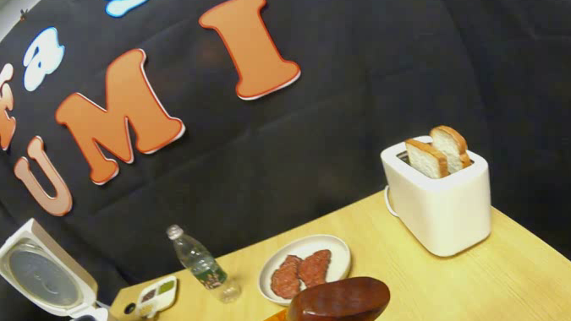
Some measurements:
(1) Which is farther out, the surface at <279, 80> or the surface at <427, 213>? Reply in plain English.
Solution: The surface at <279, 80> is the farther one.
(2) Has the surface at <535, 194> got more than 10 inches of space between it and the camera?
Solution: Yes.
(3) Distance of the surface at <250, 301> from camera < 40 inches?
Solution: Yes.
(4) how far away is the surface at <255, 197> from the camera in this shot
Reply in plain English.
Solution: 28.6 inches, roughly.
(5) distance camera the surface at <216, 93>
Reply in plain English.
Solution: It's roughly 25.1 inches from the lens.
